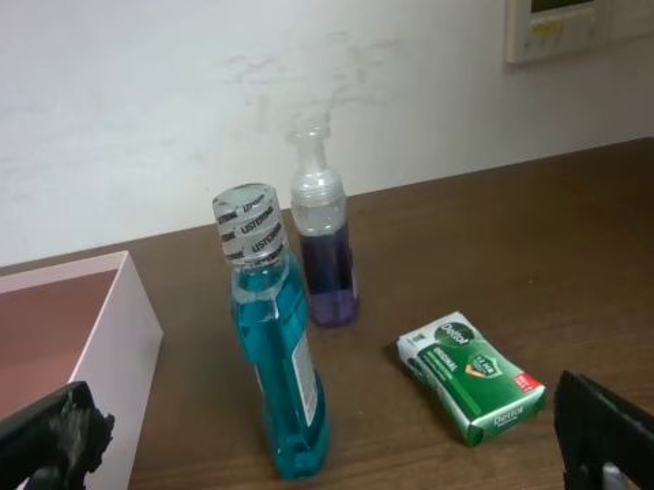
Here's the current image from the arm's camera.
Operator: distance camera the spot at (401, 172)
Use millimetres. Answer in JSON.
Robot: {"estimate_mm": 622}
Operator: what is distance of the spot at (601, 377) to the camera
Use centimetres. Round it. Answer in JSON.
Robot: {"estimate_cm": 31}
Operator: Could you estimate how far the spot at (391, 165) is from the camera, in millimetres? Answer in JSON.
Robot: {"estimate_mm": 616}
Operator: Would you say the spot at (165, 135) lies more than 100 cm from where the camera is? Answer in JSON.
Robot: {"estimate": false}
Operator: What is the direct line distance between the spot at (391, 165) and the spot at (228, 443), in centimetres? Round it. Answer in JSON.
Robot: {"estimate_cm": 43}
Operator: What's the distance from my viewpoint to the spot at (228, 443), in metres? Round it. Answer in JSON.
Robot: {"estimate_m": 0.30}
